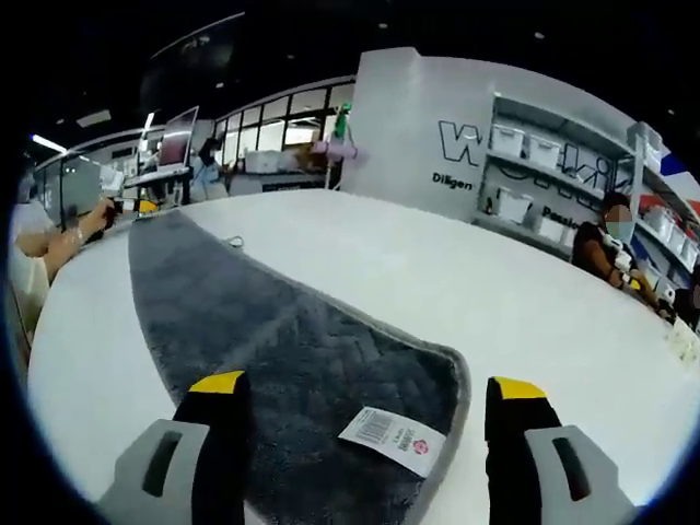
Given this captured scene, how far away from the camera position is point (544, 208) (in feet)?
5.92

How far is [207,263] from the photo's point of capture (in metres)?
0.25

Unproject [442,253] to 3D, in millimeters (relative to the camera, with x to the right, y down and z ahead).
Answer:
(155, -38, 435)

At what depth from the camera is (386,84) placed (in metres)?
2.10

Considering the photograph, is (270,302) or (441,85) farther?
(441,85)

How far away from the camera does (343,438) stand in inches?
3.58

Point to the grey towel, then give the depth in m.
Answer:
(284, 339), 0.165 m

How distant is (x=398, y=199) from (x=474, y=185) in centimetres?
90.7

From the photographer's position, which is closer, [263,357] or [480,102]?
[263,357]

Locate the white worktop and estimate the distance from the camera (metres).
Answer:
[514, 284], 0.345 metres

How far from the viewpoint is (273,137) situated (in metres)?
4.03

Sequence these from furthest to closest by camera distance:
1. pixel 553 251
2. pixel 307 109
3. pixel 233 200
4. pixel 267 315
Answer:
1. pixel 307 109
2. pixel 553 251
3. pixel 233 200
4. pixel 267 315

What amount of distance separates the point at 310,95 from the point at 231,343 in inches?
184.59

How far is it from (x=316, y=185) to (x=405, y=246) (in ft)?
8.01

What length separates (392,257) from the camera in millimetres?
375

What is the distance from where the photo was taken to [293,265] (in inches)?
11.85

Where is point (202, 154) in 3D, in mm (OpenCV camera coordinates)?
(-2008, -1482, 2107)

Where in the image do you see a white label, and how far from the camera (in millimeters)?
(392, 441), 88 millimeters

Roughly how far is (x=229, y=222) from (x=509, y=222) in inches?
76.97

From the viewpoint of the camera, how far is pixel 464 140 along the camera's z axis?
204.0 cm
